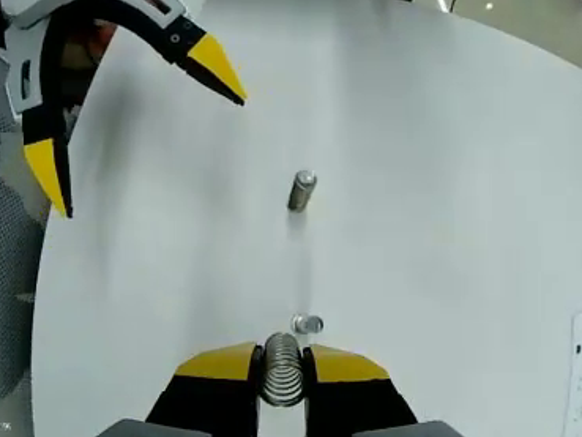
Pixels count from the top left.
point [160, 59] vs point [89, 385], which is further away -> Point [160, 59]
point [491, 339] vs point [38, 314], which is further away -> Point [491, 339]
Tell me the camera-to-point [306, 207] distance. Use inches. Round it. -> 11 inches
